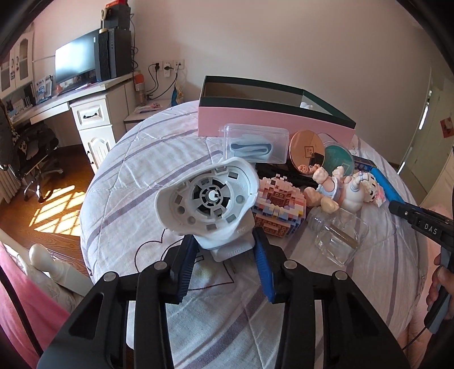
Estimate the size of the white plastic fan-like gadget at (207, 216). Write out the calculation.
True span ≈ 4.3 cm
Endpoints: (172, 231), (256, 196)
Span in the image = √((256 − 172)² + (231 − 196)²) = 91 px
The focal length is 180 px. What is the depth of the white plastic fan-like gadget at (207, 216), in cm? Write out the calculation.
Depth = focal length × true span / span in the image = 180 × 4.3 / 91 = 8.5 cm
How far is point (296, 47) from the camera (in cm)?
98.6
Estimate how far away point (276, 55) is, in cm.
105.0
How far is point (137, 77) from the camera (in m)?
0.99
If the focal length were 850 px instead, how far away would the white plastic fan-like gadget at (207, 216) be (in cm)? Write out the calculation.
Depth = focal length × true span / span in the image = 850 × 4.3 / 91 = 40.2 cm
